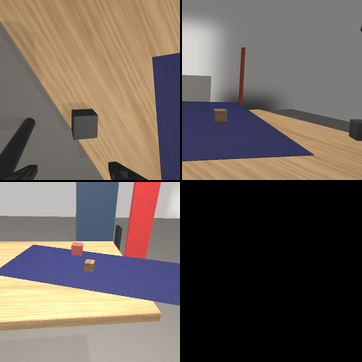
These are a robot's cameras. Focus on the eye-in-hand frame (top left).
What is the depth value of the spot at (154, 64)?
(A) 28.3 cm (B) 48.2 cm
A
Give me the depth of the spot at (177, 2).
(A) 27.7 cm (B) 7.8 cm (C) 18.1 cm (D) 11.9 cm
A
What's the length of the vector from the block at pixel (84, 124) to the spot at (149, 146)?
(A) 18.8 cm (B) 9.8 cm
A
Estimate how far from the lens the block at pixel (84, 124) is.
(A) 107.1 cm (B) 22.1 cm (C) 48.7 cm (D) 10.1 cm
B
